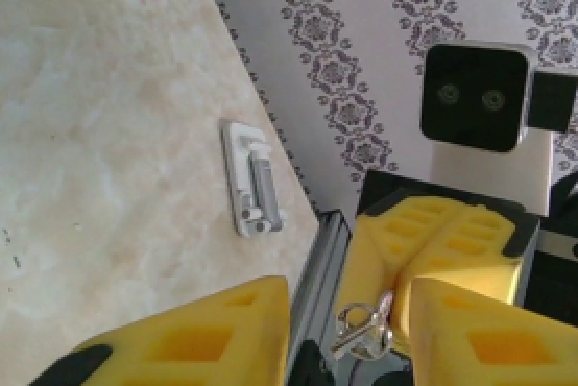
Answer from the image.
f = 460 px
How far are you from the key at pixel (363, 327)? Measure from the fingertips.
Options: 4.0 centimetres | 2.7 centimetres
2.7 centimetres
